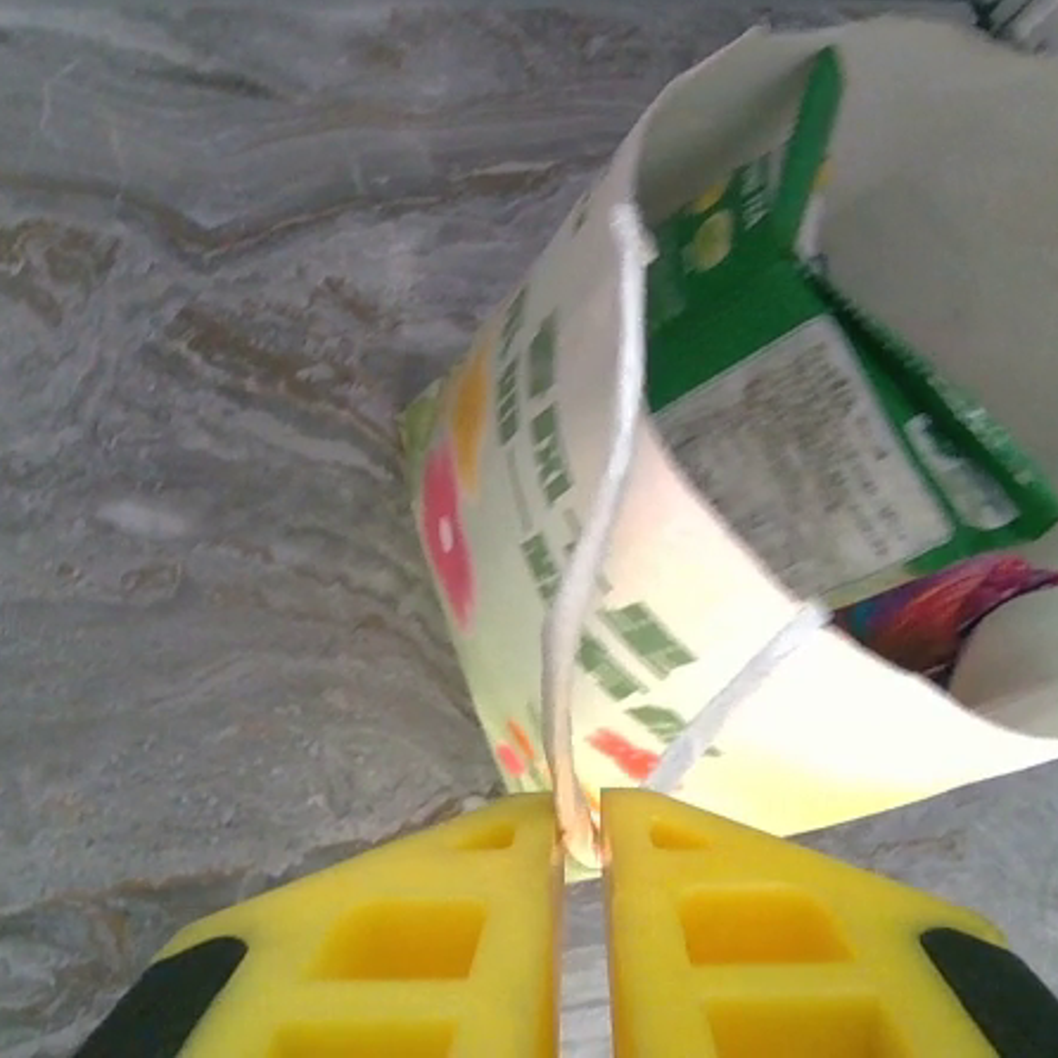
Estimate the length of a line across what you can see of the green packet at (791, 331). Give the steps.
Real size ~ 10.5 cm
Edges: (719, 185), (915, 578)
Size in the image = sqrt((915 - 719)**2 + (578 - 185)**2) = 439 px
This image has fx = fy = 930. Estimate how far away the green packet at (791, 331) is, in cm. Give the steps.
Depth = focal length * real size / size in the image = 930 * 10.5 / 439 = 22.2 cm
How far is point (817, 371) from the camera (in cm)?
20.5
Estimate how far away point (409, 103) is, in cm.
48.5
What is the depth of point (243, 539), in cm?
37.7
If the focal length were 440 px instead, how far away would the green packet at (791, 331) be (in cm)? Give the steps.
Depth = focal length * real size / size in the image = 440 * 10.5 / 439 = 10.5 cm
